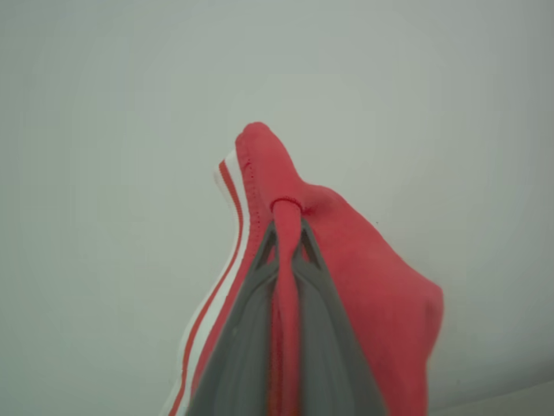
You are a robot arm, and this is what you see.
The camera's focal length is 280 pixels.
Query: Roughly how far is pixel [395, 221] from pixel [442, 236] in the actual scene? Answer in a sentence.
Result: Between pixel [395, 221] and pixel [442, 236], the distance is 8.9 centimetres.
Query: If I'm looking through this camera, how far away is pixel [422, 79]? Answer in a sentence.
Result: From the look of it, pixel [422, 79] is 41.7 centimetres from the camera.
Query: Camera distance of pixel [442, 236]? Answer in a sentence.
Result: The distance from the camera to pixel [442, 236] is 45.9 centimetres.
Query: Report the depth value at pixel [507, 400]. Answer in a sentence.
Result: From the viewpoint of this photo, pixel [507, 400] is 38.2 centimetres away.
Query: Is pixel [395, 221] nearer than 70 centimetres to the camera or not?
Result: yep
